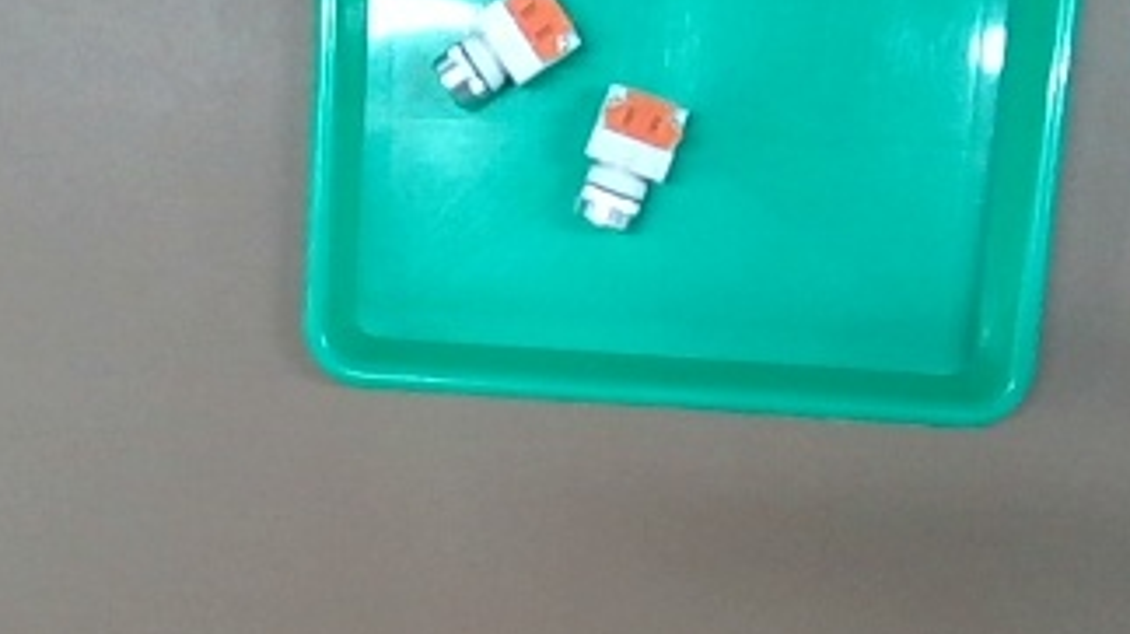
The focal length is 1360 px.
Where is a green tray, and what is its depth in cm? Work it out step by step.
Pixel: (855, 15)
Edge pixels: (316, 106), (1057, 143)
Size in pixels = √((1057 - 316)² + (143 - 106)²) = 742 px
Actual size ≈ 33.6 cm
Distance from the camera = focal length · actual size / size in pixels = 1360 · 33.6 / 742 = 61.6 cm
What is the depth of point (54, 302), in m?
0.67
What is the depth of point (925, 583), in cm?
66.7
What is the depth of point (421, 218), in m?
0.65
